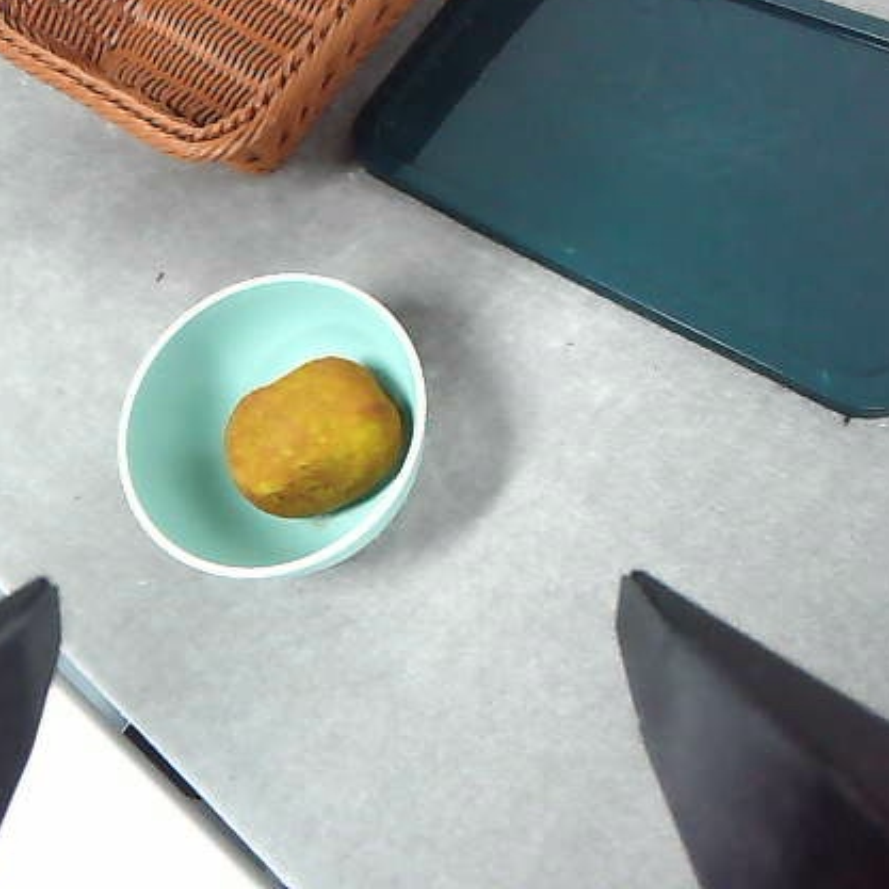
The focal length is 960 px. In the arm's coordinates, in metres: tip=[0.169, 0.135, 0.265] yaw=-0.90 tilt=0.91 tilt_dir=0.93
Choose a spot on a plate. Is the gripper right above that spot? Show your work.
Plate: at (706, 146)
Spot straight below the gripper: (559, 787)
Error right in the image ≈ 0.087 m
Error up in the image ≈ 0.246 m
Image right, in the arm's axes = (cos(yaw), sin(yaw)) = (cos(-0.90), sin(-0.90)) = (0.622, -0.783)
Image up, in the arm's axes = (-sin(yaw), cos(yaw)) = (0.783, 0.622)
Move = error right × image right + error up × image up = 0.087 × (0.622, -0.783) + 0.246 × (0.783, 0.622) = (0.247, 0.085) m
Goal = tip + move = (0.169, 0.135) + (0.247, 0.085) = (0.416, 0.220) m
Length of the move = √(0.247² + 0.085²) = 0.261 m
Lined up (within 0.02 m)? 0.261 ≥ 0.02, so no
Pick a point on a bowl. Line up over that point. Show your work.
Bowl: at (175, 444)
Spot straight below the gripper: (559, 787)
Error right in the image ≈ -0.132 m
Error up in the image ≈ 0.122 m
Image right, in the arm's axes = (cos(yaw), sin(yaw)) = (cos(-0.90), sin(-0.90)) = (0.622, -0.783)
Image up, in the arm's axes = (-sin(yaw), cos(yaw)) = (0.783, 0.622)
Move = error right × image right + error up × image up = -0.132 × (0.622, -0.783) + 0.122 × (0.783, 0.622) = (0.013, 0.179) m
Goal = tip + move = (0.169, 0.135) + (0.013, 0.179) = (0.182, 0.314) m
Length of the move = √(0.013² + 0.179²) = 0.179 m
Lined up before the move (within 0.02 m)? 0.179 ≥ 0.02, so no
